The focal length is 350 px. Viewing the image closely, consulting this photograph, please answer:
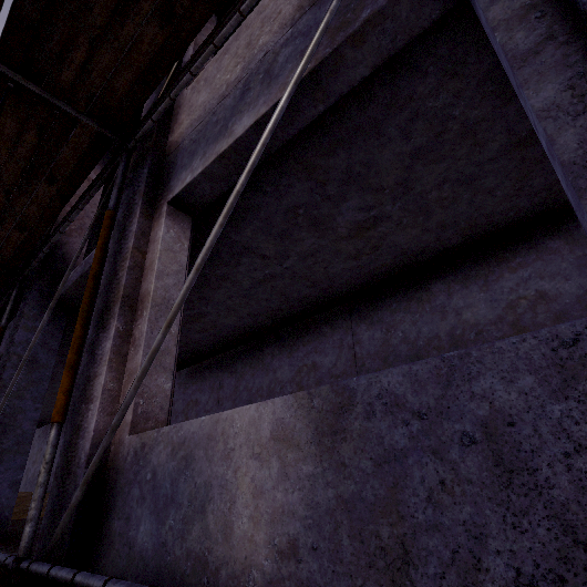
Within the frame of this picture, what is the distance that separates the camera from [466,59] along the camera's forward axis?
2.91 metres

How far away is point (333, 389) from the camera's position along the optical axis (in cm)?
149

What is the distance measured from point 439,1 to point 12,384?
5672 mm

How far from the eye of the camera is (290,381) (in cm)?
719

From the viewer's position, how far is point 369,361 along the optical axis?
605 centimetres

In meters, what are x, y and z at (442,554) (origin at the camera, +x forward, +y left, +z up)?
(1.01, -0.45, -0.78)

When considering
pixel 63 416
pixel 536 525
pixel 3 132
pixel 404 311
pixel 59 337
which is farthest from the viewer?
pixel 59 337

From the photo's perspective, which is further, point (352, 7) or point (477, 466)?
point (352, 7)

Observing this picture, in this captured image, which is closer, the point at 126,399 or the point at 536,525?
the point at 536,525

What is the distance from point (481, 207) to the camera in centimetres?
450

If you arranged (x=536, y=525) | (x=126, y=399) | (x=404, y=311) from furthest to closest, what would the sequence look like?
(x=404, y=311) → (x=126, y=399) → (x=536, y=525)

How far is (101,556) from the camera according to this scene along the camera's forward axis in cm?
233

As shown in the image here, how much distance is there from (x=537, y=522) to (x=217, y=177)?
3.30 metres

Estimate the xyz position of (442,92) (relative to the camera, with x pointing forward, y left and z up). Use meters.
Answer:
(3.16, -1.35, 1.81)

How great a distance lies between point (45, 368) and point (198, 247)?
348 cm

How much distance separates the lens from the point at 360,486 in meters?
1.26

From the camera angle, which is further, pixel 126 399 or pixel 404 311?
pixel 404 311

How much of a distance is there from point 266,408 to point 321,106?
2279mm

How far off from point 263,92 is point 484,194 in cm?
297

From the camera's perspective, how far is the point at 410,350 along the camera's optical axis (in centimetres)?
558

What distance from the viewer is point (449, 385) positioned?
3.81 feet

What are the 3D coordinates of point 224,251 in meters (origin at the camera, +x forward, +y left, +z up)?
(5.25, 0.99, 0.60)

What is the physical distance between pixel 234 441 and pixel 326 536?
0.69 m
